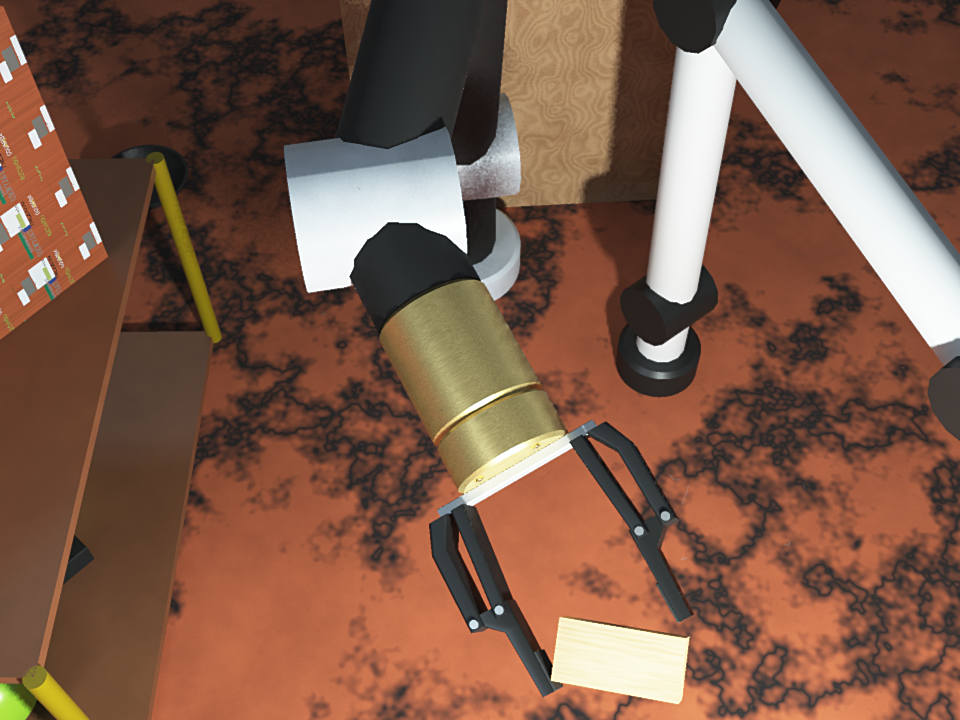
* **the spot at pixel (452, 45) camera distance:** 0.629 meters
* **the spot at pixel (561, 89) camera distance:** 0.984 meters
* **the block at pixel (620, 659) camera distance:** 0.554 meters
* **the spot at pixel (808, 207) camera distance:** 1.094 meters
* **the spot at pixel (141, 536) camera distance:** 0.883 meters
